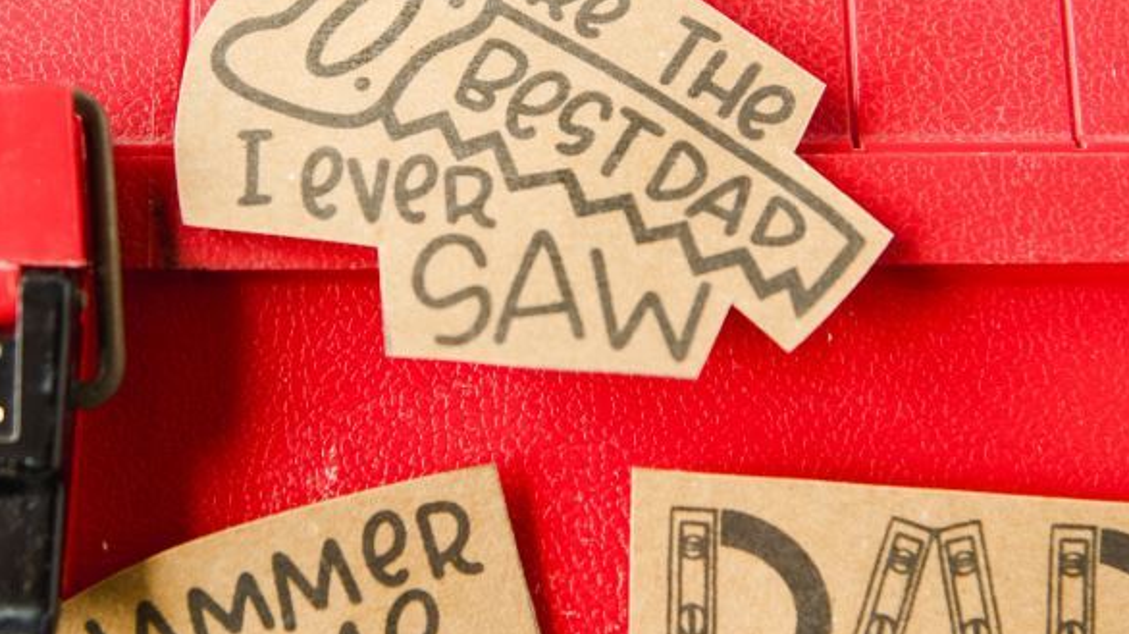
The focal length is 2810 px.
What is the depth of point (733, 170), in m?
0.346
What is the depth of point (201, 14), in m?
0.354
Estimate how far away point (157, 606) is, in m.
0.345
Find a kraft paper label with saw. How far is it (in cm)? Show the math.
Pixel: (511, 130)
Edges: (216, 2), (856, 280)
Size in pixels = √((856 - 216)² + (280 - 2)²) = 698 px
Actual size ≈ 8.6 cm
Distance = focal length × actual size / size in pixels = 2810 × 8.6 / 698 = 34.6 cm
